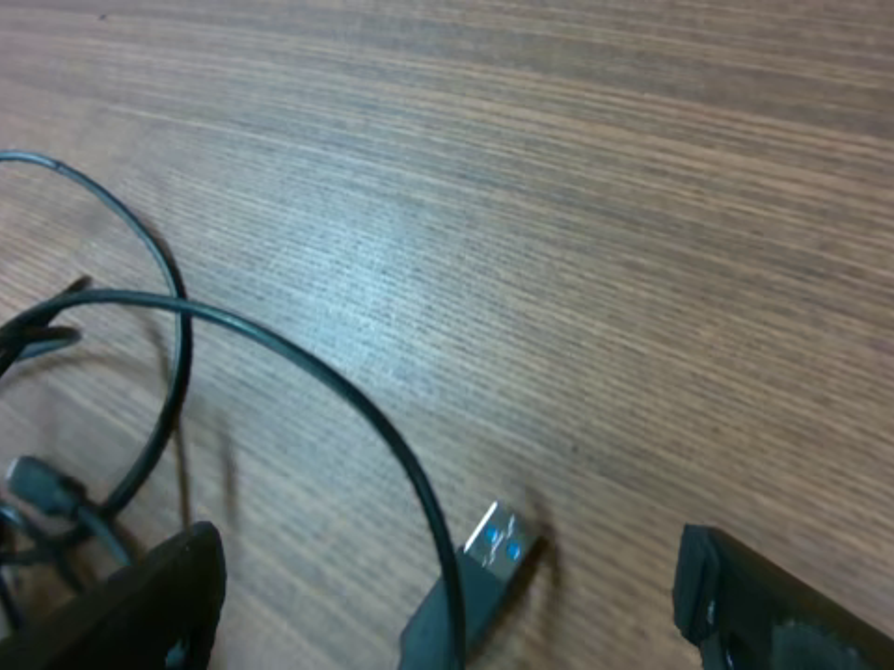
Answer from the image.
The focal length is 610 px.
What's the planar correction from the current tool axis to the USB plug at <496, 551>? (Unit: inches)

0.3 inches to the right; 1.2 inches down

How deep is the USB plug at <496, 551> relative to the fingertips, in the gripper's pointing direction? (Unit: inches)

1.2 inches

